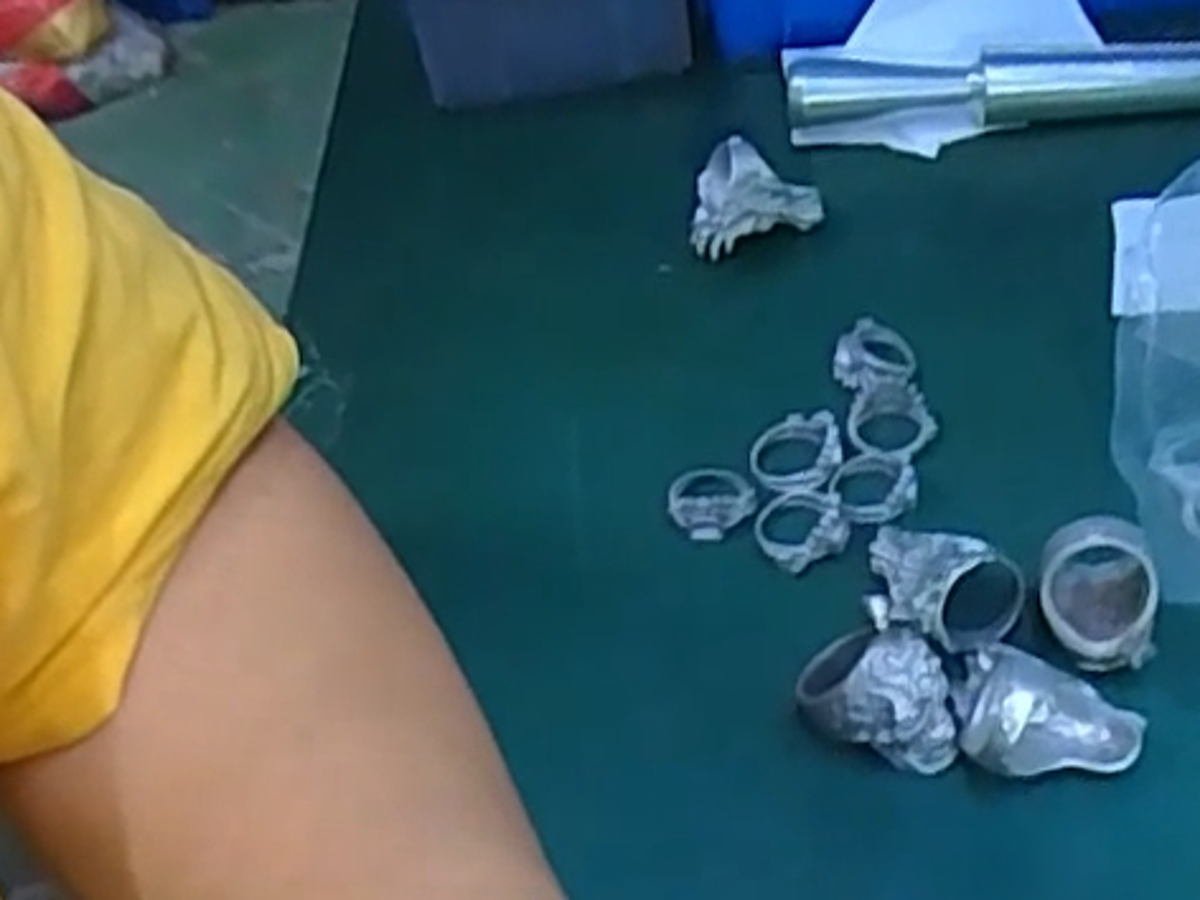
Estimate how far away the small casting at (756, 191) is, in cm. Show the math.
Opposite edges: (692, 210), (824, 210)
Physical size ~ 3.9 cm
Size in pixels = 824 - 692 = 132 px
Focal length ~ 1450 px
Depth = focal length * physical size / size in pixels = 1450 * 3.9 / 132 = 42.8 cm
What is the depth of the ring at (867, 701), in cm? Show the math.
Opposite edges: (796, 701), (954, 702)
Physical size ~ 3.4 cm
Size in pixels = sqrt((954 - 796)**2 + (702 - 701)**2) = 158 px
Depth = focal length * physical size / size in pixels = 1450 * 3.4 / 158 = 31.2 cm
